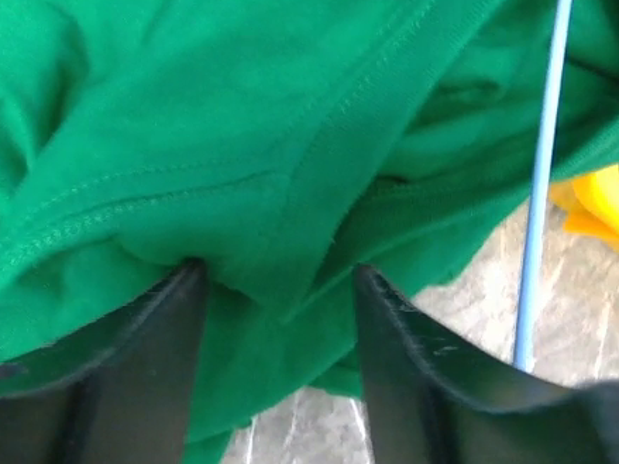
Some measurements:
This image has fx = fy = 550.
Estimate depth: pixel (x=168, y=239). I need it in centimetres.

13.5 centimetres

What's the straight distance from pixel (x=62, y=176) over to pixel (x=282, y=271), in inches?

2.3 inches

